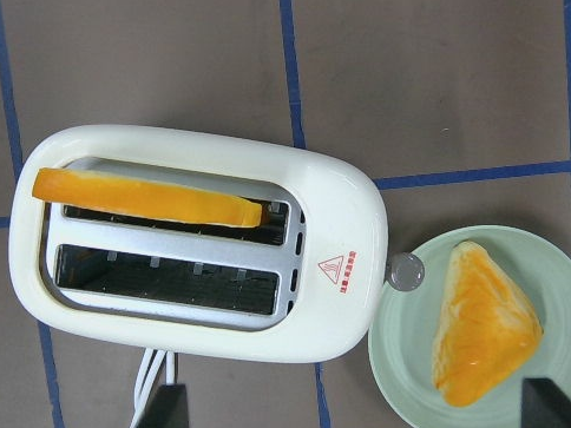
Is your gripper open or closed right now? My gripper is open.
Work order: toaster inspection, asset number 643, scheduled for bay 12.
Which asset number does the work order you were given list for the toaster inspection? The work order lists asset number 643.
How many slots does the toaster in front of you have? Two slots
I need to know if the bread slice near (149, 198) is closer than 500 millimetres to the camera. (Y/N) Y
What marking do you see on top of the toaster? A red warning triangle with red characters
